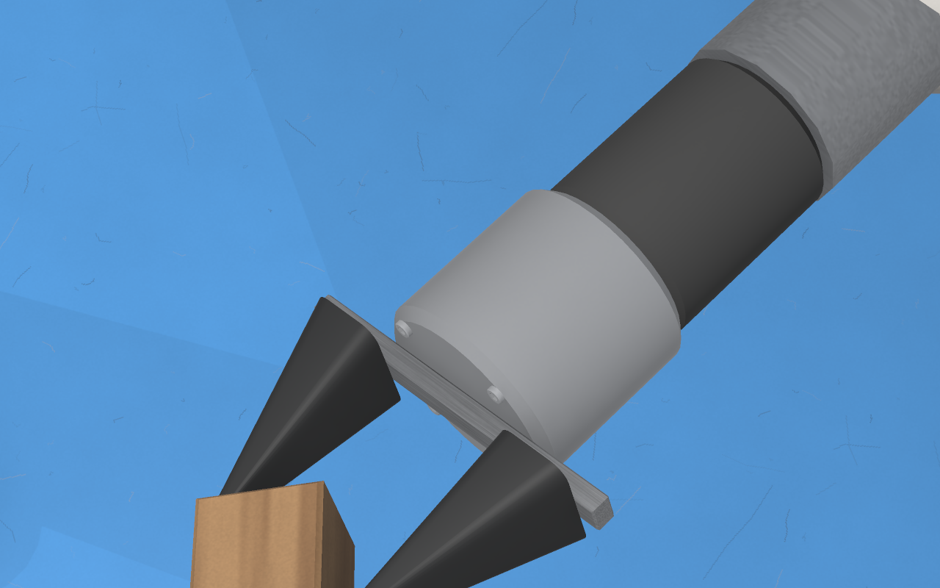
estimated 3D distance, point (606, 431) to point (579, 187)	5.6 inches
3D distance between point (307, 564) and point (201, 1)	11.1 inches
point (201, 1) depth	31.1 inches
depth of point (16, 159)	30.2 inches
